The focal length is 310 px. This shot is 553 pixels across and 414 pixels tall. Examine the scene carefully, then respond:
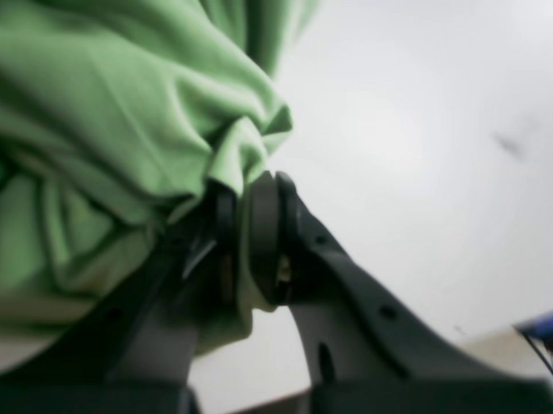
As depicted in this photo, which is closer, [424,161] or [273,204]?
[273,204]

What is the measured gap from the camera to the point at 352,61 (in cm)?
11.9

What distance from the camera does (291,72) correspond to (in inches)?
4.67

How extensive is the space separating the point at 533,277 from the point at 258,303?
131mm

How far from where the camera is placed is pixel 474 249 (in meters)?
0.143

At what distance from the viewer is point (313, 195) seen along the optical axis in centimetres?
13.2

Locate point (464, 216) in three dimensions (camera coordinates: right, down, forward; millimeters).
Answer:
(80, 4, 139)

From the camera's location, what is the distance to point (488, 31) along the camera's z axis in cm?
12.0

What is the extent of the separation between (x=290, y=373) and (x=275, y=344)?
19 mm

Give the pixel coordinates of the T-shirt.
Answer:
(52, 144)

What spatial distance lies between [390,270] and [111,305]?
11.8 cm

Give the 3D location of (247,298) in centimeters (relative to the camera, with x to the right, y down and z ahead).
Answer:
(-0.9, 2.9, 10.0)

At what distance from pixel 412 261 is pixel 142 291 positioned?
4.64 inches

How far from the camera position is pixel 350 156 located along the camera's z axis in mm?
129

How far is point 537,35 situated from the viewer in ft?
0.399

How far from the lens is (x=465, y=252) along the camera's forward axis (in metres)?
0.143

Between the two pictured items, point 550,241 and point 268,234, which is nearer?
point 268,234
